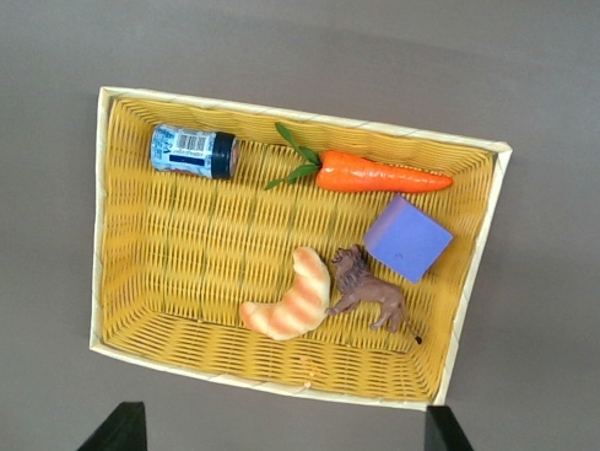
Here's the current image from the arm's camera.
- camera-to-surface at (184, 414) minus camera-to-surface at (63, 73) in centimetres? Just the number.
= 7.7
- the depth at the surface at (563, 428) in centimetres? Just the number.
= 55.1
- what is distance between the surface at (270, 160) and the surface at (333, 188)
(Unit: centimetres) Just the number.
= 7.6
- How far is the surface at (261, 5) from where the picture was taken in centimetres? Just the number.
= 48.4
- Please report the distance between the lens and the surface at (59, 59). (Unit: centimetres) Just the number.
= 51.2
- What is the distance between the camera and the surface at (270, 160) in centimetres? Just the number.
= 51.3
